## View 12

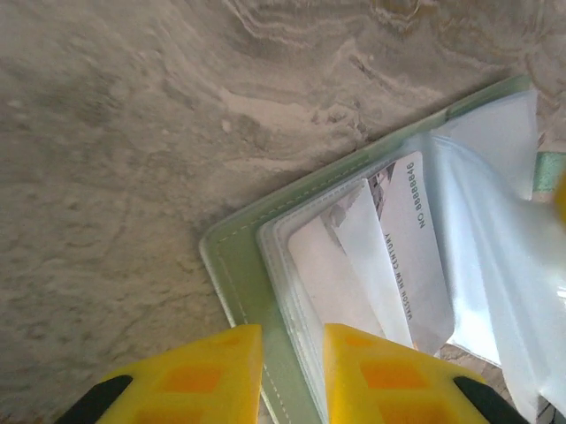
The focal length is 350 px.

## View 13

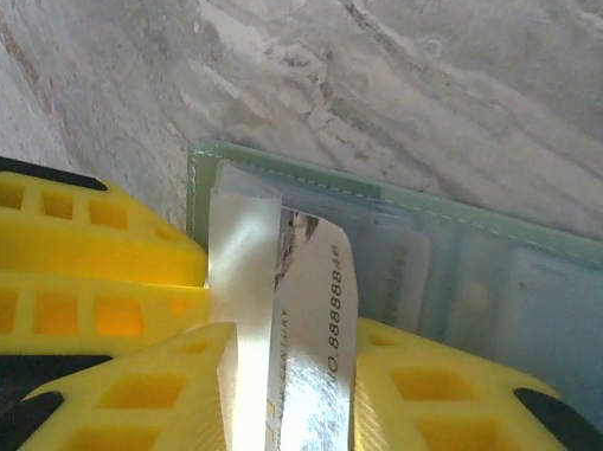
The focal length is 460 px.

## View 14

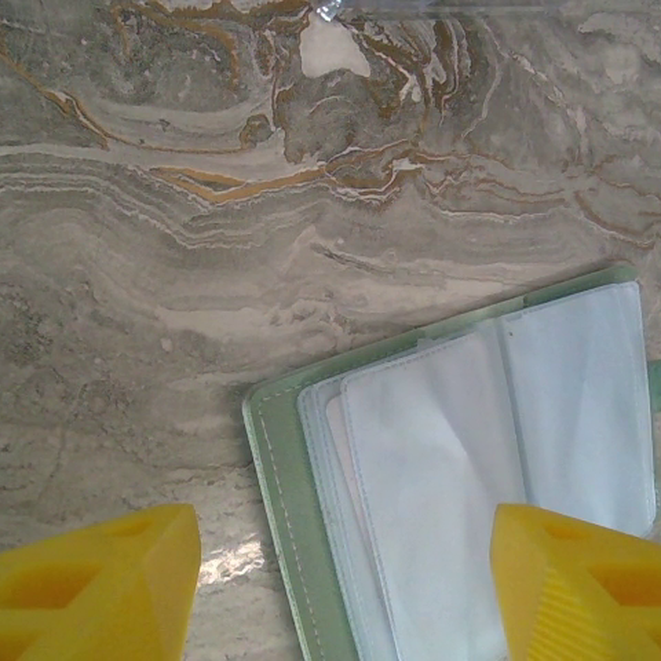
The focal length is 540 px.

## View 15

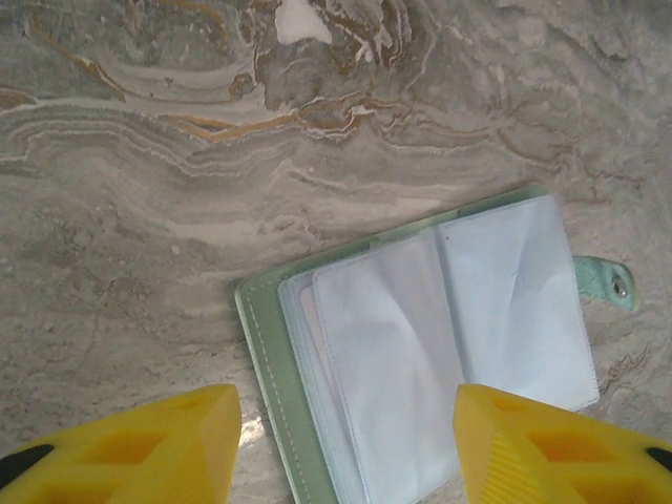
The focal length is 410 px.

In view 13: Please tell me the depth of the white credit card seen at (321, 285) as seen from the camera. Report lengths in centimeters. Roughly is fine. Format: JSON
{"result_cm": 8}

